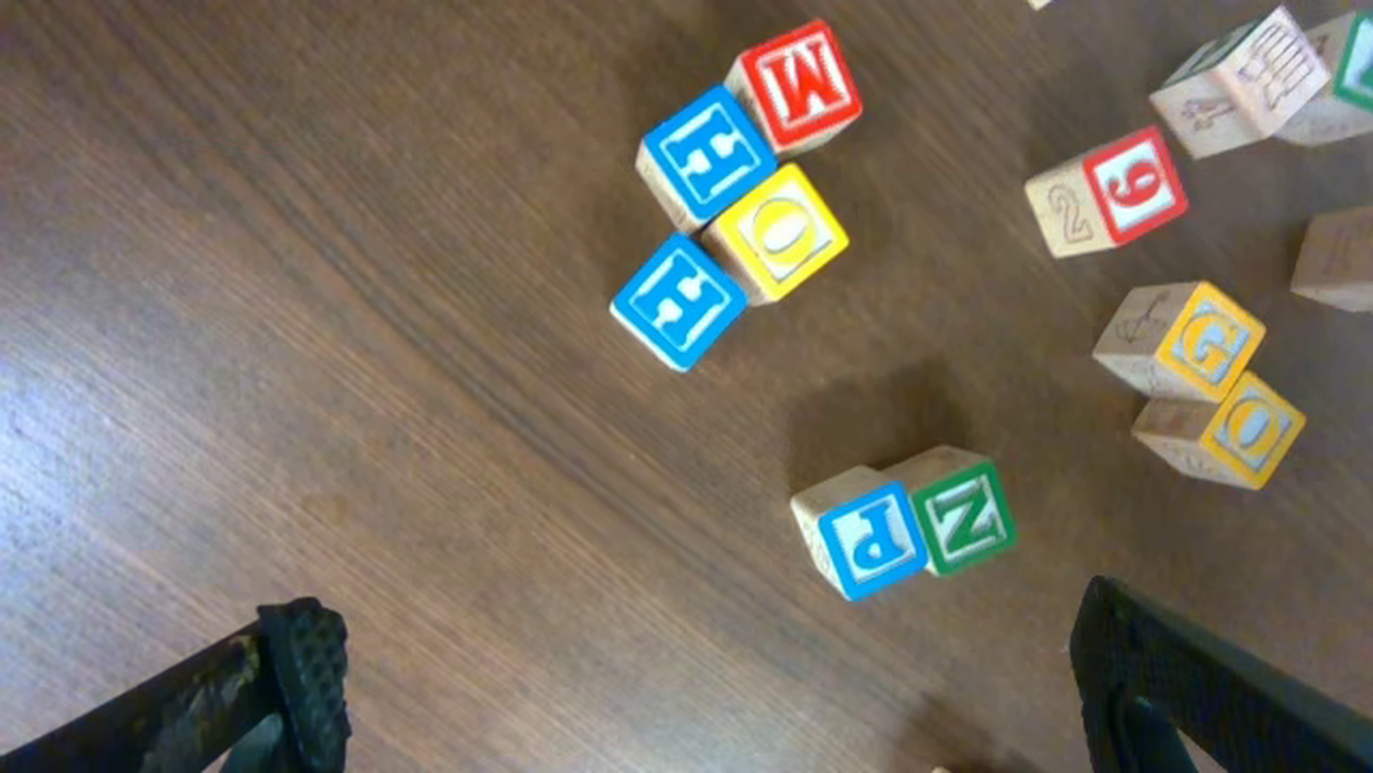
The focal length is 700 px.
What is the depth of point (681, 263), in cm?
20.4
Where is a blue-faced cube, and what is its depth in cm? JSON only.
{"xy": [678, 303], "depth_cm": 20.5}
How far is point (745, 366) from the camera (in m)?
0.239
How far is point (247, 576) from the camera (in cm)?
22.1
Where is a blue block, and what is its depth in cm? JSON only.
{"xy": [869, 529], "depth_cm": 21.6}
